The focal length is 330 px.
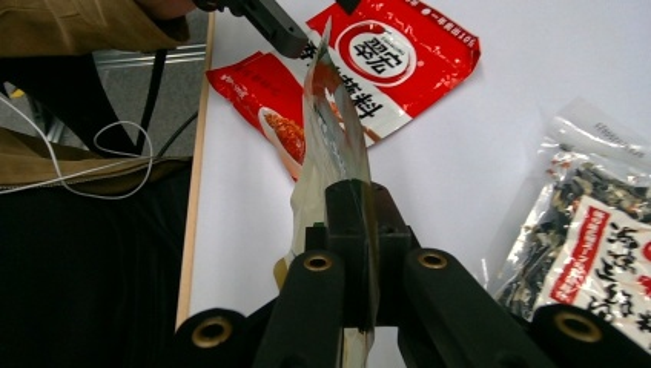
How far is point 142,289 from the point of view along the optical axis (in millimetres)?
297

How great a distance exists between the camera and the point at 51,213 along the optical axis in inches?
11.07

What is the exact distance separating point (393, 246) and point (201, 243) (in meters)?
0.21

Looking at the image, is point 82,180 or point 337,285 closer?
point 337,285

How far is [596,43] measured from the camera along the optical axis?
31.8 centimetres

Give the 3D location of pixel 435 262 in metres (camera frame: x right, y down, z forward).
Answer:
(0.023, 0.017, 0.071)

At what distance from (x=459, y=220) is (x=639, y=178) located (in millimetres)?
133

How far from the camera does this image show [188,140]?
1.09 meters

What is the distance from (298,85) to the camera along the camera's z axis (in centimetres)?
29.5

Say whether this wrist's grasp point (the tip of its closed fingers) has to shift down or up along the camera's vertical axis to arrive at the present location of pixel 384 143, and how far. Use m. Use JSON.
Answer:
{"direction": "up", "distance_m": 0.041}

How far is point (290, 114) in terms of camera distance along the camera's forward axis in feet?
0.90

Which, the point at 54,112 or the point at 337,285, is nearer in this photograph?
the point at 337,285

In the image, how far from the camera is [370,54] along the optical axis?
0.32 metres

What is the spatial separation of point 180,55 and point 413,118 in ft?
3.98

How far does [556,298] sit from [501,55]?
22.5cm

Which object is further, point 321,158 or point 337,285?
point 321,158

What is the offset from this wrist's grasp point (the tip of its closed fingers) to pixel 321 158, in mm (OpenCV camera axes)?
(-10, -17, 20)

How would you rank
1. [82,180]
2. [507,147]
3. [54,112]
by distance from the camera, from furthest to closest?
[54,112], [82,180], [507,147]

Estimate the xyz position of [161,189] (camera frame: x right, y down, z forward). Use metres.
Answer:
(-0.188, 0.006, 0.384)

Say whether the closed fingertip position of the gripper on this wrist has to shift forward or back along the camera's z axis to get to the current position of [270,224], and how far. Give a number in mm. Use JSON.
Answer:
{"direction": "forward", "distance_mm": 148}

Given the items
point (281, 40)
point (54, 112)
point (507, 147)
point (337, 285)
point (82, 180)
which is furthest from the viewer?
point (54, 112)

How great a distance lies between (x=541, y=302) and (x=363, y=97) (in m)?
0.20

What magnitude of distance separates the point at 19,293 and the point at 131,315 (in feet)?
0.25

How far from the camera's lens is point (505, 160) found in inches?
10.65

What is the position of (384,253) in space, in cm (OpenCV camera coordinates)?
(1.4, 1.6, 7.8)

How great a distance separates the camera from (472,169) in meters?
0.27

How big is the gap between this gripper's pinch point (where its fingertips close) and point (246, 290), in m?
0.16
